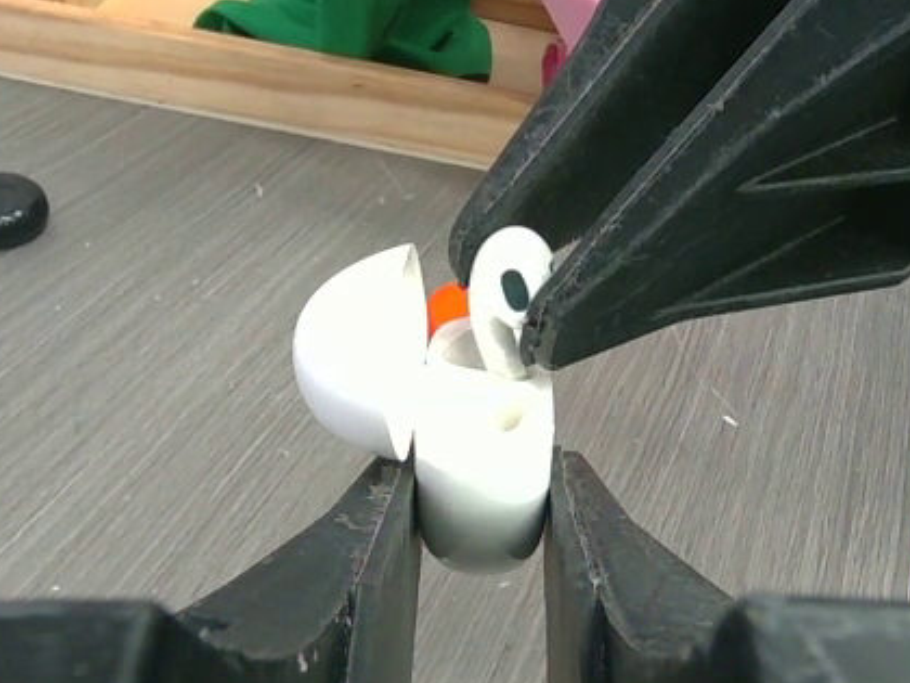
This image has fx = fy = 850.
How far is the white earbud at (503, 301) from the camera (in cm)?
12.8
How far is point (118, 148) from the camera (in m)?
0.509
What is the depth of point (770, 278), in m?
0.146
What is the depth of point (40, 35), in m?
0.520
